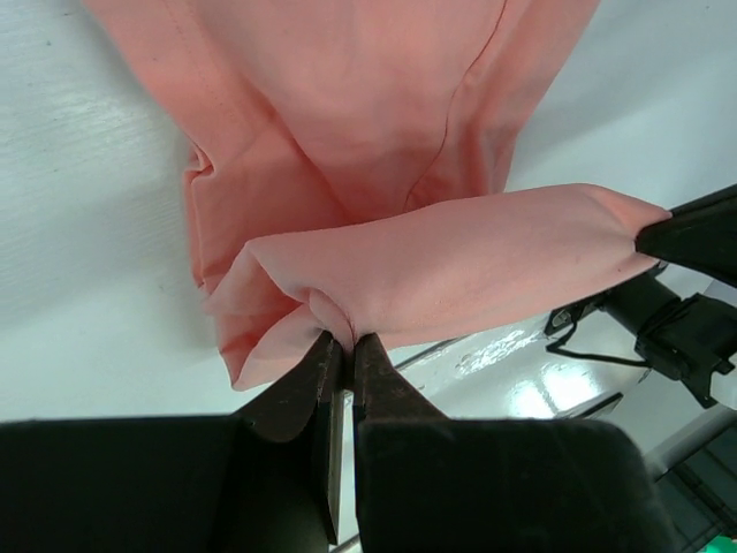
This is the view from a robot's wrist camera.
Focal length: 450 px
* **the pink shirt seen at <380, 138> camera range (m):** 0.22
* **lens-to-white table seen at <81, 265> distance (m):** 0.20
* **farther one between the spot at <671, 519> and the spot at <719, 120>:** spot at <671, 519>
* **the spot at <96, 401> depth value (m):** 0.26
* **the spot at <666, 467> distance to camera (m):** 2.30
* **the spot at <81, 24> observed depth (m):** 0.15
